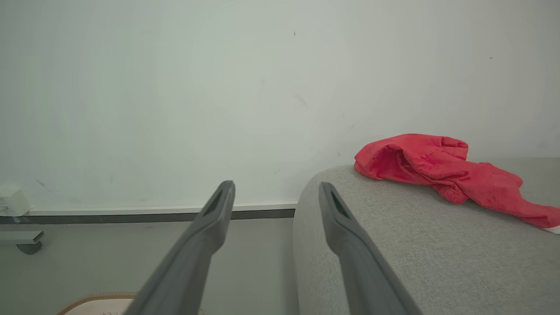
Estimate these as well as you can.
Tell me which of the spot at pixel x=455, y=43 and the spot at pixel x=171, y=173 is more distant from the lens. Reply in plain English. The spot at pixel x=171, y=173, it's more distant.
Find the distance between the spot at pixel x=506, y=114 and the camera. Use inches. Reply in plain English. 25.1 in.
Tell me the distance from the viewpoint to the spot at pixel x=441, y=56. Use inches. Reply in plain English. 21.9 in from the camera.
